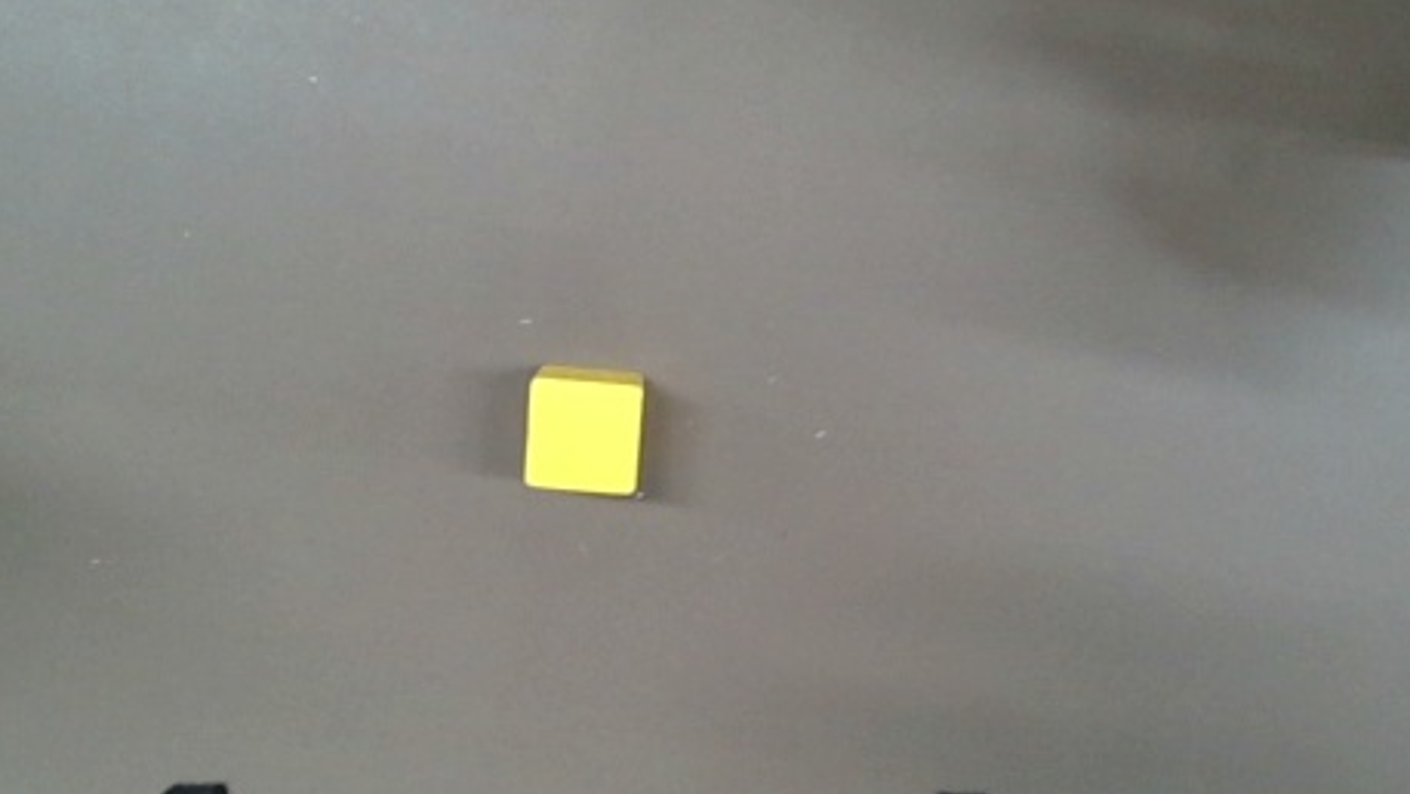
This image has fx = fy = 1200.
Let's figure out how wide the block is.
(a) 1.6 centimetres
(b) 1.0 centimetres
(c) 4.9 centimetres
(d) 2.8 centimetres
(c)
